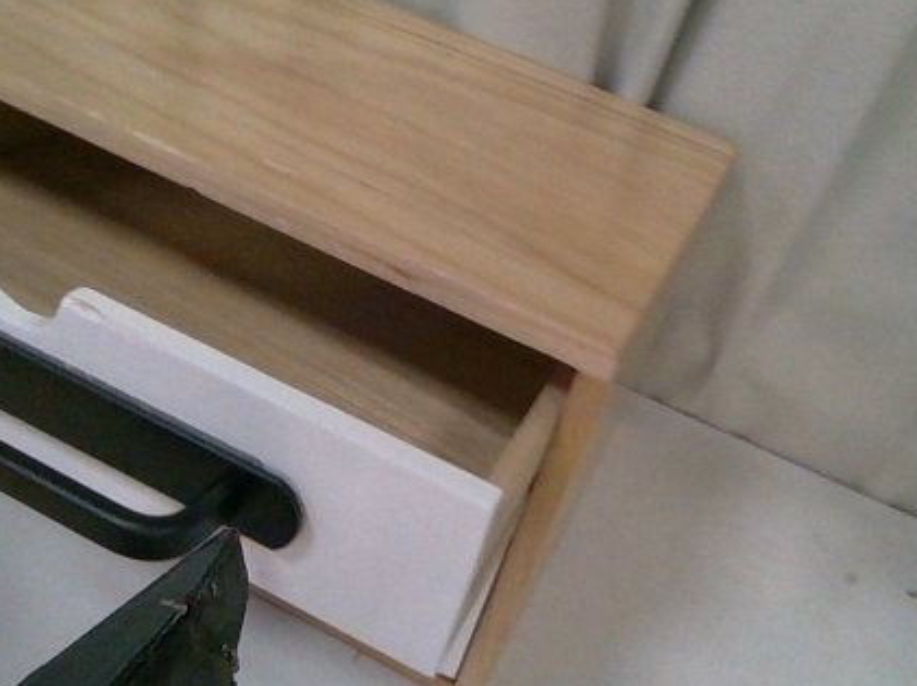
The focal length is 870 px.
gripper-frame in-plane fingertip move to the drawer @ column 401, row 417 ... 5.6 centimetres left / 13.0 centimetres down
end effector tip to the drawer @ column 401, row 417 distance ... 26.1 centimetres
